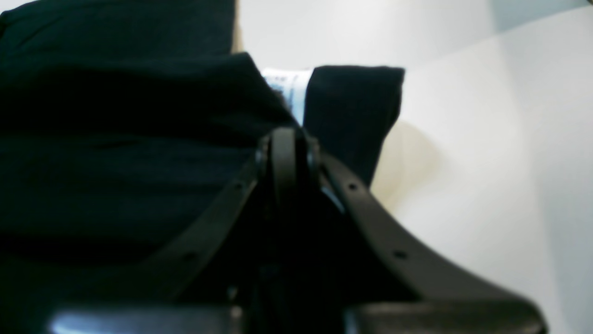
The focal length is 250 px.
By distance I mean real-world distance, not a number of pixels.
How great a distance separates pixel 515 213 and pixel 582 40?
0.486 feet

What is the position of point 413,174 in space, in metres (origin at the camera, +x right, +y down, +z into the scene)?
(0.063, 0.004, 0.138)

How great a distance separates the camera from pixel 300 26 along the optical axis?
0.563ft

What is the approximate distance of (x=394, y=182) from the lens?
0.447ft

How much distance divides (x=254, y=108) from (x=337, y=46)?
78 millimetres

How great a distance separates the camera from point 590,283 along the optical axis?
0.121 m

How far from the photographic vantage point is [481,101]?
15.4cm

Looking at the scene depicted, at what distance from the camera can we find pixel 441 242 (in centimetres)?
12.6

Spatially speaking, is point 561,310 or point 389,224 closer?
point 389,224

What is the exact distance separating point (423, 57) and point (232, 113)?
128 millimetres

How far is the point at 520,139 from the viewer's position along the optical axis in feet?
0.478

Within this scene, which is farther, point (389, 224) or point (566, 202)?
point (566, 202)

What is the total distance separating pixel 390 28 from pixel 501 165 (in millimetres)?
111

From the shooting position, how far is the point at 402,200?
0.436 ft

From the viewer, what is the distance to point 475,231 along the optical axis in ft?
0.421

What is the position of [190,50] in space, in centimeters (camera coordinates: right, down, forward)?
(-6.5, -7.1, 15.4)
